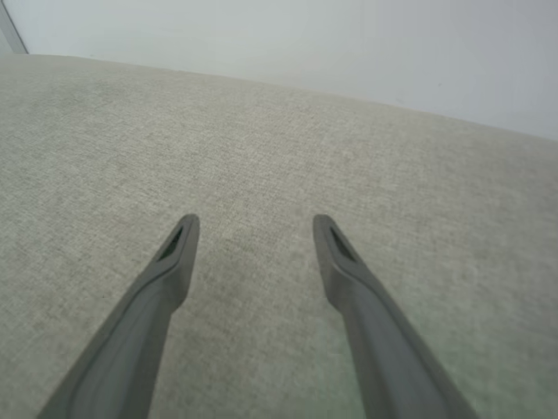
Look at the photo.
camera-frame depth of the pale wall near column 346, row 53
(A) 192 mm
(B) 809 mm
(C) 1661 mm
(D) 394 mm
D
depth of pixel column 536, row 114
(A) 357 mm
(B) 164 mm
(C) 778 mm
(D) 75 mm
A
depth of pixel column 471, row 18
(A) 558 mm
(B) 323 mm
B
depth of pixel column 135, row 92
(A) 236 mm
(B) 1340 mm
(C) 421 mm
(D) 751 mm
A
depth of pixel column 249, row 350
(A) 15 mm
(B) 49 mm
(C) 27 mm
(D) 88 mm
D
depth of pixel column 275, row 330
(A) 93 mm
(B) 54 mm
A
